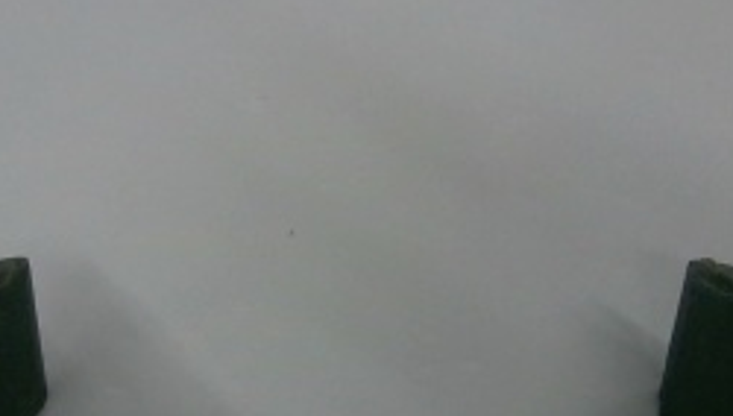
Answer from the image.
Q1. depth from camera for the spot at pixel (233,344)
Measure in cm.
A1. approx. 11.6 centimeters

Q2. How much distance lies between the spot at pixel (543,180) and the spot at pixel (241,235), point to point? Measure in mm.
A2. approx. 63 millimeters

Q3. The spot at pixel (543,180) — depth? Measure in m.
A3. approx. 0.136 meters

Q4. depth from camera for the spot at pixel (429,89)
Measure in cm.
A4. approx. 14.2 centimeters

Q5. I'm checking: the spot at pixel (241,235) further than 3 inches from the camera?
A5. yes

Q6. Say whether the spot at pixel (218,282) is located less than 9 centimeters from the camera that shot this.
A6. no

